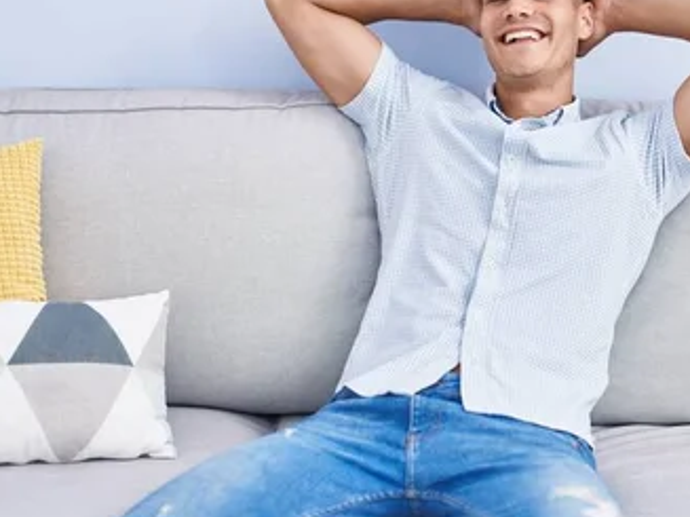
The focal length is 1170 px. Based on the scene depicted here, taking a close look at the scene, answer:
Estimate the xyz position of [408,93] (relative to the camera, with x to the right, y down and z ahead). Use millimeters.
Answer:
(101, -262, 1863)

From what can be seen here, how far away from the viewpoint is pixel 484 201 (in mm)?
1770

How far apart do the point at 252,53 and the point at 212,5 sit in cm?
11

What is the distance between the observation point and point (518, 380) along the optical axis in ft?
5.40

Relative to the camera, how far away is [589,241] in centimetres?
171

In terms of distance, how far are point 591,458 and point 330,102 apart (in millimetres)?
730

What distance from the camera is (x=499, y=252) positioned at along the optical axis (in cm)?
173

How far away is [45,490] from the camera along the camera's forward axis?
5.28 feet

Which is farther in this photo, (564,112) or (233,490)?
(564,112)

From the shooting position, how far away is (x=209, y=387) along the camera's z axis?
6.31ft

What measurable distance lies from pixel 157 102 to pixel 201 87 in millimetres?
190

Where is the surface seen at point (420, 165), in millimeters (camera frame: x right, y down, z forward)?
(118, -144, 1810)

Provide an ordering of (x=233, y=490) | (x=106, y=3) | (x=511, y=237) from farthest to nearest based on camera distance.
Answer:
(x=106, y=3), (x=511, y=237), (x=233, y=490)

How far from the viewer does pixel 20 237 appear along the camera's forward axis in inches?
72.9

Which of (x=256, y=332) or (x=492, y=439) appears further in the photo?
(x=256, y=332)

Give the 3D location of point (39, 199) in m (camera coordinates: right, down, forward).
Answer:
(-0.49, -0.09, 1.91)

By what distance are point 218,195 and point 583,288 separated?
607 mm

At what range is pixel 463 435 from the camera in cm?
157

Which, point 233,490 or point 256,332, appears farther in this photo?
point 256,332

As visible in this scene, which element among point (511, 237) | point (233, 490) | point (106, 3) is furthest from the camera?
point (106, 3)

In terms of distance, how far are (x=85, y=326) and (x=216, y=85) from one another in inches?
25.2

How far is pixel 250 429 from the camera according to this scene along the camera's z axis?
1879 millimetres

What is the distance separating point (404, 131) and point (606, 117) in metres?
0.32
